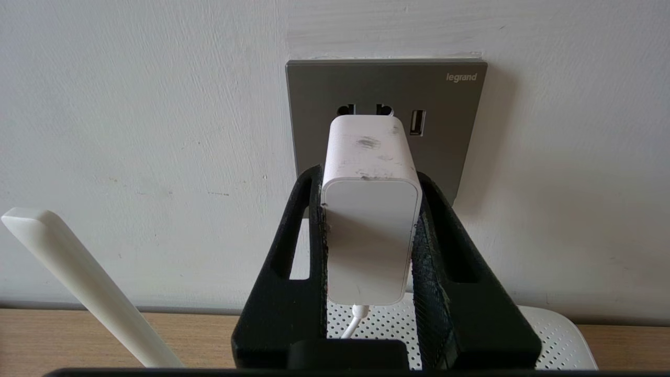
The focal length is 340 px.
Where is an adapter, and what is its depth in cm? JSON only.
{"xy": [369, 210], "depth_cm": 10.3}
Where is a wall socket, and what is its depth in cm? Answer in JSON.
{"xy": [450, 120], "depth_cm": 15.2}
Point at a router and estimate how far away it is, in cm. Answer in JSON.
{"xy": [555, 335], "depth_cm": 20.6}
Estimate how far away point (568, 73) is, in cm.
14.5
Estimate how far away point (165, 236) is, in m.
0.22
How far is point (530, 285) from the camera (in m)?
0.23
